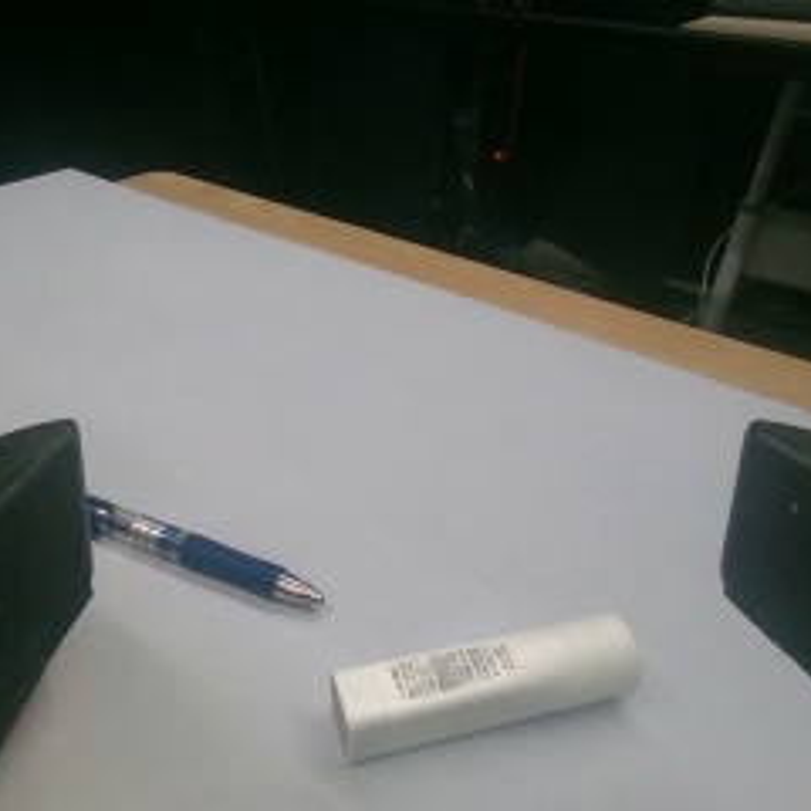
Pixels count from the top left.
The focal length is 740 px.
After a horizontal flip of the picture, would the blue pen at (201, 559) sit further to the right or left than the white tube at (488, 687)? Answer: right
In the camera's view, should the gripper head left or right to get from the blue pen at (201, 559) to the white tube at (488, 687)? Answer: right
